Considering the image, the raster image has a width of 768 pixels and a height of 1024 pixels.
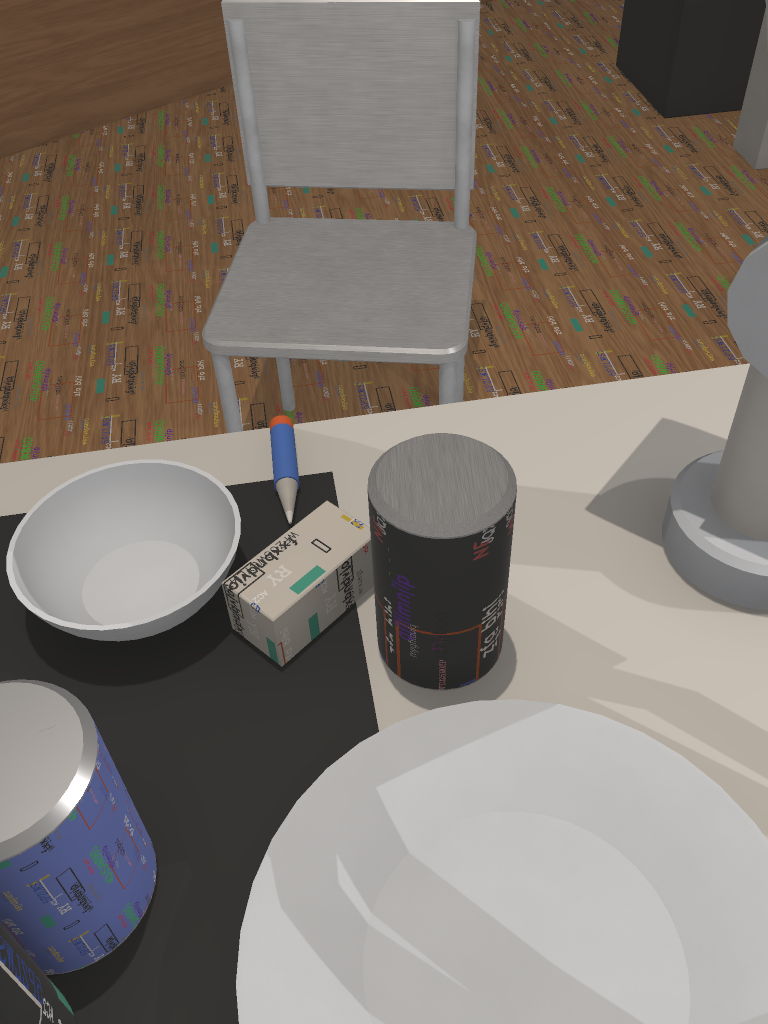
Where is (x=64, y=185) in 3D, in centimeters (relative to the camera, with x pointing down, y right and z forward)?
(-102.9, -100.7, 292.5)

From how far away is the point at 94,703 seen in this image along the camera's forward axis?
47.4cm

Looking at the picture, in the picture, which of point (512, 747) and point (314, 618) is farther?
point (314, 618)

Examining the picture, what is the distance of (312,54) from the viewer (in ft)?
5.095

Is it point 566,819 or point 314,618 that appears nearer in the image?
point 566,819

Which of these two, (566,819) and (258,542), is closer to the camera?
(566,819)

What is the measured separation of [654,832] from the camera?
15.98 inches

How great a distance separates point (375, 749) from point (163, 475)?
0.212 meters

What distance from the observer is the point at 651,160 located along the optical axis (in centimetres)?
290.4

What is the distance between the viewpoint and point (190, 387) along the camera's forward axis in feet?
7.142

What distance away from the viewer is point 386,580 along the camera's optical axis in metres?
0.427

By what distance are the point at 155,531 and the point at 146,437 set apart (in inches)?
61.82

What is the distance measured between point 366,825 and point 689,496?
9.98 inches

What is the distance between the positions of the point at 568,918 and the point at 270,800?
0.142 metres

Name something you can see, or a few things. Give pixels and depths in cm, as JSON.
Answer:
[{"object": "marker", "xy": [284, 462], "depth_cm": 57.3}, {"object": "can", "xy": [441, 557], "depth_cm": 39.7}]

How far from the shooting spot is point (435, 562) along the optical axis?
400mm

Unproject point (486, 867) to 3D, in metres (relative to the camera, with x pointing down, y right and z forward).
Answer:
(0.154, 0.045, 0.403)

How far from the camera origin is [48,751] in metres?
0.330
